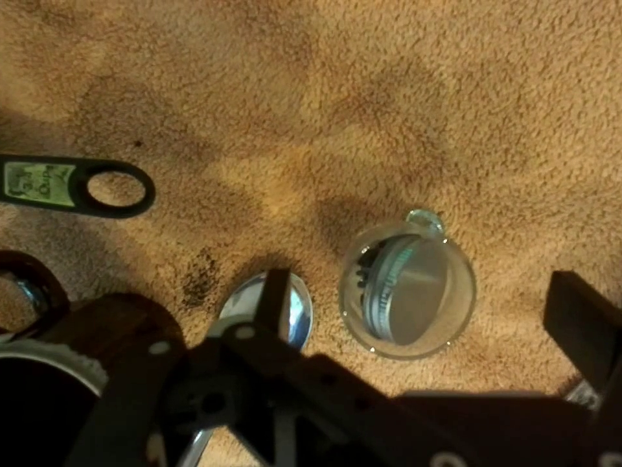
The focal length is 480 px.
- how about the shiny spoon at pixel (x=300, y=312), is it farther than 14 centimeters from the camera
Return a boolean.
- true
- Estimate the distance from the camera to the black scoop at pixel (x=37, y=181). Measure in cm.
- 19.3 centimeters
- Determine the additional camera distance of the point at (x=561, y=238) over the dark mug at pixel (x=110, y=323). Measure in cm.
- 3.0 centimeters
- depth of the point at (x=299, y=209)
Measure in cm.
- 22.8 centimeters
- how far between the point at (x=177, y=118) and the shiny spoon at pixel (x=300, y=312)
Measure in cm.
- 10.6 centimeters
